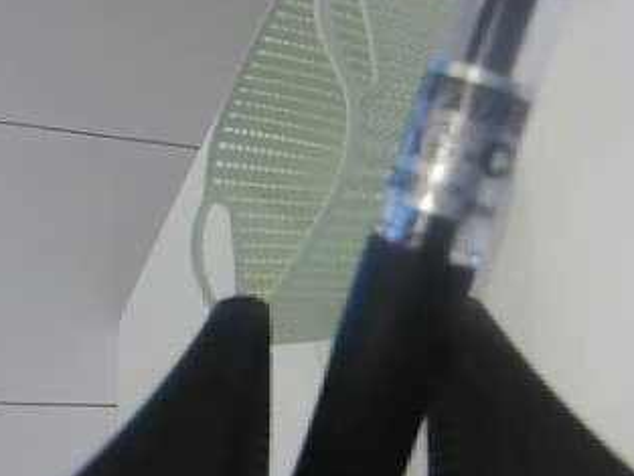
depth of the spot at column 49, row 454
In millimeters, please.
1130 millimeters.

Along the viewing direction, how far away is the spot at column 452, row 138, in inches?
4.0 inches.

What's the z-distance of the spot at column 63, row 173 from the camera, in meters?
1.308 meters.

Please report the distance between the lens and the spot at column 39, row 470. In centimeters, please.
111.8 centimeters.

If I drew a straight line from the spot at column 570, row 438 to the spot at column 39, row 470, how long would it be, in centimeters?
110.1 centimeters.

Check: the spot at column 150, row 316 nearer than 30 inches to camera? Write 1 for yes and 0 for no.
0

